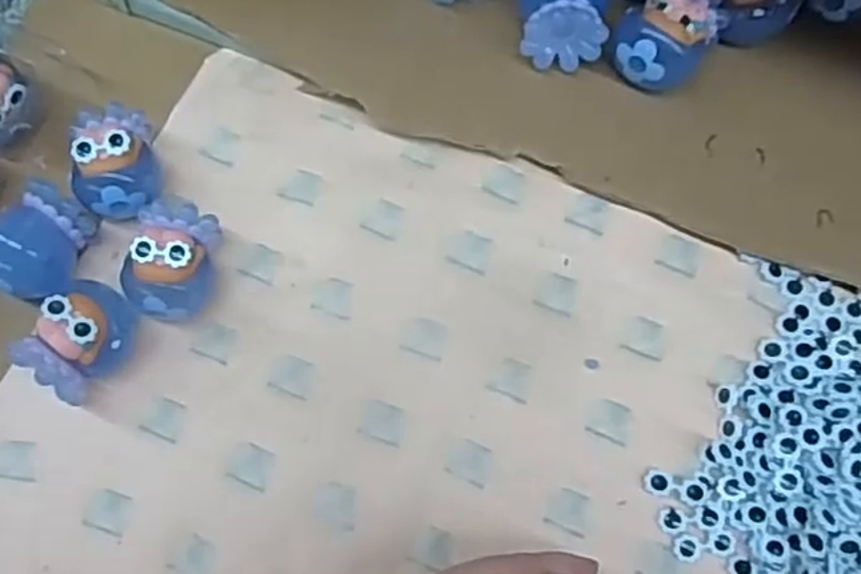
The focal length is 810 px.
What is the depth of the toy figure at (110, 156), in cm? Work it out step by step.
Edge pixels: (116, 104), (116, 222)
Real span ~ 5.5 cm
Apparent span = 222 - 104 = 118 px
Distance = focal length * real span / apparent span = 810 * 5.5 / 118 = 37.8 cm
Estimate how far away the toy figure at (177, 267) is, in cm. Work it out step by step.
Edge pixels: (173, 197), (173, 322)
Real span ~ 5.6 cm
Apparent span = 322 - 197 = 125 px
Distance = focal length * real span / apparent span = 810 * 5.6 / 125 = 36.3 cm
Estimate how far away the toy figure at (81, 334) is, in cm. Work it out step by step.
Edge pixels: (115, 289), (43, 385)
Real span ~ 5.2 cm
Apparent span = sqrt((115 - 43)**2 + (385 - 289)**2) = 120 px
Distance = focal length * real span / apparent span = 810 * 5.2 / 120 = 35.1 cm
